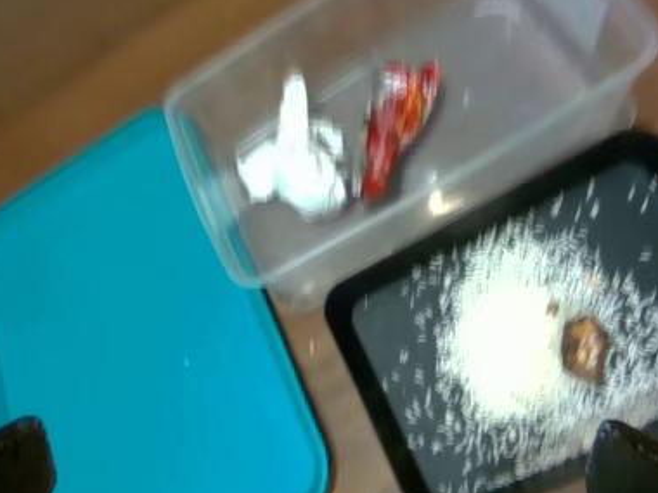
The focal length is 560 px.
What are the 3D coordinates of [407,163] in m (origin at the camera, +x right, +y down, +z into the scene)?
(0.066, -0.070, 0.472)

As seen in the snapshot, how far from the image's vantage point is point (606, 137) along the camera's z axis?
41.6cm

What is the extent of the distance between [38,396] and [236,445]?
217 mm

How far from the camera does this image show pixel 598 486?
3.67 inches

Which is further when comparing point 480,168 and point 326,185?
point 326,185

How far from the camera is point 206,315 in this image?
1.636 feet

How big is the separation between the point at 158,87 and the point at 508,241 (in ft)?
1.277

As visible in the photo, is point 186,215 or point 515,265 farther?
point 186,215

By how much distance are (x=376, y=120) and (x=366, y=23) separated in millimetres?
86

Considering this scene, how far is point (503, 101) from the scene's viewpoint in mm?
458

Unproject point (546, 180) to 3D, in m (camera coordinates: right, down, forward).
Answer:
(0.165, -0.050, 0.431)

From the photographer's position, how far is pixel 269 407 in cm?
46.0

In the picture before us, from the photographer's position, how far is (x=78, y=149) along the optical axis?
0.602m

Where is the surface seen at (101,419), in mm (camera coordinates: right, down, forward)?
(-207, 157, 506)

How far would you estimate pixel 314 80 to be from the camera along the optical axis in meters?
0.507

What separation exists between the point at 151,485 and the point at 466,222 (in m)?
0.343

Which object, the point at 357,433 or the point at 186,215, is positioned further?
the point at 186,215

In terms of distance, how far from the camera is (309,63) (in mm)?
483

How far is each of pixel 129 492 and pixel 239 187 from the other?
0.929ft

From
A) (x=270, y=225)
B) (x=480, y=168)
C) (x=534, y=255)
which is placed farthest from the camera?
(x=270, y=225)

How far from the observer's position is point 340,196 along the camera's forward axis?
1.507 feet

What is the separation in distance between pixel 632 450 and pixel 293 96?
438mm

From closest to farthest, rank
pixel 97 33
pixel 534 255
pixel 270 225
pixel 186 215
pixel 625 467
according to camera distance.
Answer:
pixel 625 467 < pixel 534 255 < pixel 270 225 < pixel 186 215 < pixel 97 33
